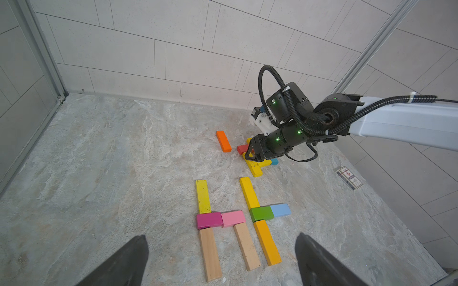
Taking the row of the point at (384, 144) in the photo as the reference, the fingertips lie below it.
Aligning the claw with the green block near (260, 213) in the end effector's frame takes 9.8cm to the right and 23.9cm down.
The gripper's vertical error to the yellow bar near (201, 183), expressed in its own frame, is 17.9cm down.
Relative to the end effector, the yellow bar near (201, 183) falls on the left.
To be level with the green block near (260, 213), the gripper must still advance 23.8cm.
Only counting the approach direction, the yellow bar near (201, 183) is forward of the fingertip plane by 28.0cm.
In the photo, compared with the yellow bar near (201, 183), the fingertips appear lower.
